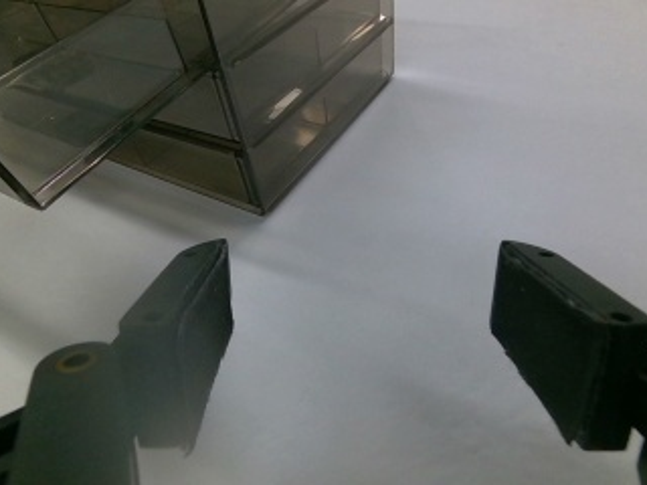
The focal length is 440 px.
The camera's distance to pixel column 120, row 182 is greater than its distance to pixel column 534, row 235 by 5.7 centimeters.
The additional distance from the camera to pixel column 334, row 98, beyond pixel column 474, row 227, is 4.2 centimeters.
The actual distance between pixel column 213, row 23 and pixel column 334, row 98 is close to 9.3 centimeters.
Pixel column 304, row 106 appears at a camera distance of 20.4 centimeters.
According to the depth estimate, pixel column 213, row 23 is 14.1 centimeters from the camera.
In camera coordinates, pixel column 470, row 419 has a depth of 13.4 centimeters.
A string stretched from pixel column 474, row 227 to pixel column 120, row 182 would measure 17.9 centimeters.
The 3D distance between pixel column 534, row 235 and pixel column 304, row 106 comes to 11.5 centimeters.
